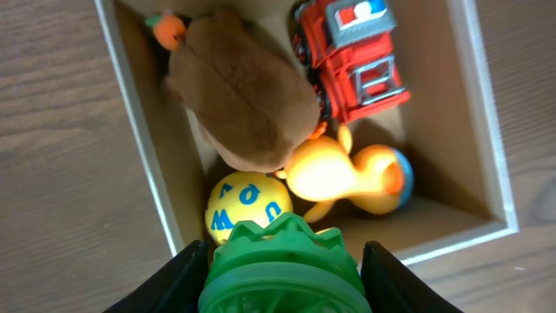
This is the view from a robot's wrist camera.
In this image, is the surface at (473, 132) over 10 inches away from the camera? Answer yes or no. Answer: No
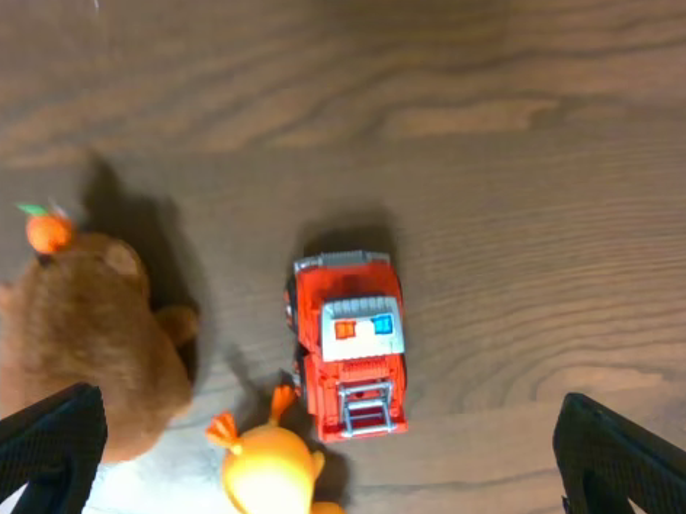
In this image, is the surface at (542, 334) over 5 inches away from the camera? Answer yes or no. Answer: Yes
